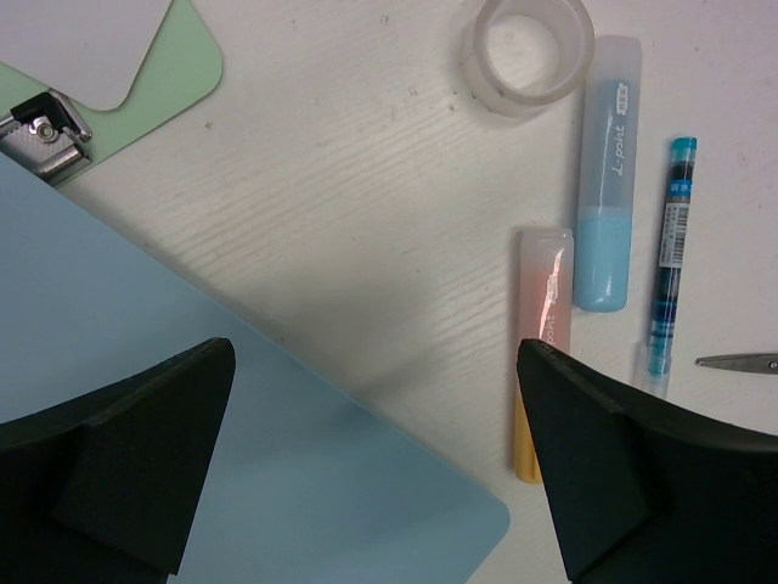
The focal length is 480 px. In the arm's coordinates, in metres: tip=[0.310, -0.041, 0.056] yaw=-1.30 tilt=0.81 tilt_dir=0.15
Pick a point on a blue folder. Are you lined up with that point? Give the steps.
Blue folder: pixel (322, 495)
Where the gripper would land if it went straight down: (361, 324)
Error right in the picture ≈ -0.018 m
Error up in the picture ≈ -0.074 m
Picture right, in the arm's axes = (cos(yaw), sin(yaw)) = (cos(-1.30), sin(-1.30)) = (0.267, -0.964)
Picture up, in the arm's axes = (-sin(yaw), cos(yaw)) = (0.964, 0.267)
Move = error right × picture right + error up × picture up = -0.018 × (0.267, -0.964) + (-0.074) × (0.964, 0.267) = (-0.076, -0.002) m
Target = tip + move = (0.310, -0.041) + (-0.076, -0.002) = (0.234, -0.043) m
Length of the move = √((-0.076)² + (-0.002)²) = 0.076 m
Lined up (within 0.02 m)? 0.076 ≥ 0.02, so no
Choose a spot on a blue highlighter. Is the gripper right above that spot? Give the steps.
Blue highlighter: pixel (609, 146)
Where the gripper would land if it went straight down: (361, 324)
Error right in the picture ≈ 0.105 m
Error up in the picture ≈ 0.077 m
Picture right, in the arm's axes = (cos(yaw), sin(yaw)) = (cos(-1.30), sin(-1.30)) = (0.267, -0.964)
Picture up, in the arm's axes = (-sin(yaw), cos(yaw)) = (0.964, 0.267)
Move = error right × picture right + error up × picture up = 0.105 × (0.267, -0.964) + 0.077 × (0.964, 0.267) = (0.102, -0.081) m
Target = tip + move = (0.310, -0.041) + (0.102, -0.081) = (0.412, -0.122) m
Length of the move = √(0.102² + (-0.081)²) = 0.130 m
Lined up (within 0.02 m)? 0.130 ≥ 0.02, so no
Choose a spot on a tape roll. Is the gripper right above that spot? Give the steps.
Tape roll: pixel (571, 43)
Where the gripper would land if it went straight down: (361, 324)
Error right in the picture ≈ 0.087 m
Error up in the picture ≈ 0.119 m
Picture right, in the arm's axes = (cos(yaw), sin(yaw)) = (cos(-1.30), sin(-1.30)) = (0.267, -0.964)
Picture up, in the arm's axes = (-sin(yaw), cos(yaw)) = (0.964, 0.267)
Move = error right × picture right + error up × picture up = 0.087 × (0.267, -0.964) + 0.119 × (0.964, 0.267) = (0.138, -0.052) m
Target = tip + move = (0.310, -0.041) + (0.138, -0.052) = (0.448, -0.093) m
Length of the move = √(0.138² + (-0.052)²) = 0.147 m
Lined up (within 0.02 m)? 0.147 ≥ 0.02, so no
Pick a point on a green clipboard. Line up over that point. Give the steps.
Green clipboard: pixel (179, 73)
Where the gripper would land if it went straight down: (361, 324)
Error right in the picture ≈ -0.072 m
Error up in the picture ≈ 0.103 m
Picture right, in the arm's axes = (cos(yaw), sin(yaw)) = (cos(-1.30), sin(-1.30)) = (0.267, -0.964)
Picture up, in the arm's axes = (-sin(yaw), cos(yaw)) = (0.964, 0.267)
Move = error right × picture right + error up × picture up = -0.072 × (0.267, -0.964) + 0.103 × (0.964, 0.267) = (0.080, 0.097) m
Target = tip + move = (0.310, -0.041) + (0.080, 0.097) = (0.390, 0.056) m
Length of the move = √(0.080² + 0.097²) = 0.126 m
Lined up already (within 0.02 m)? 0.126 ≥ 0.02, so no
